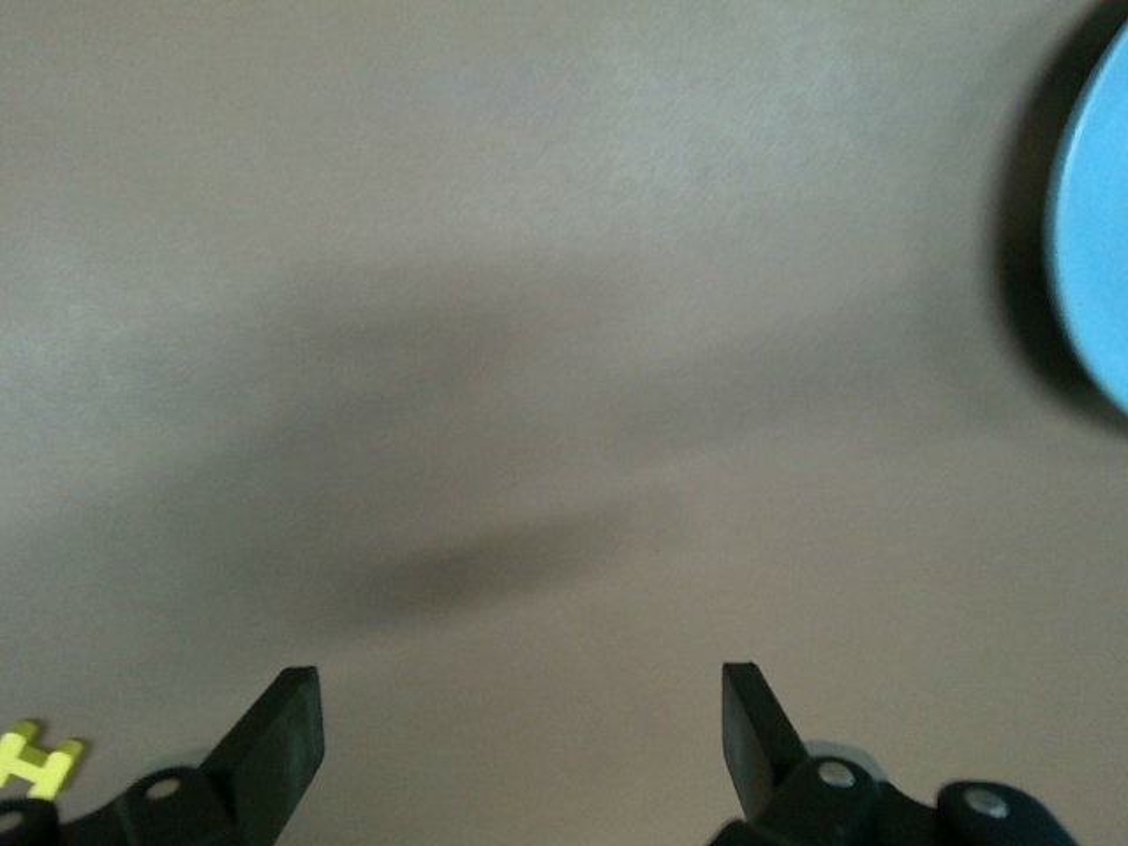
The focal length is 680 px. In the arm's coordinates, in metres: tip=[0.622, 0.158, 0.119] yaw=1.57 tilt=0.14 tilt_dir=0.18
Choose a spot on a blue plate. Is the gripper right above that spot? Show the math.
Blue plate: pixel (1095, 265)
Going straight down, the gripper lands at: (530, 495)
Offset right in the image ≈ 0.220 m
Offset up in the image ≈ 0.091 m
Image right, in the arm's axes = (cos(yaw), sin(yaw)) = (cos(1.57), sin(1.57)) = (0.001, 1.000)
Image up, in the arm's axes = (-sin(yaw), cos(yaw)) = (-1.000, 0.001)
Move = offset right * image right + offset up * image up = 0.220 * (0.001, 1.000) + 0.091 * (-1.000, 0.001) = (-0.091, 0.220) m
New position = tip + move = (0.622, 0.158) + (-0.091, 0.220) = (0.531, 0.378) m
Length of the move = sqrt((-0.091)^2 + 0.220^2) = 0.238 m
Lined up (within 0.02 m)? 0.238 >= 0.02, so no
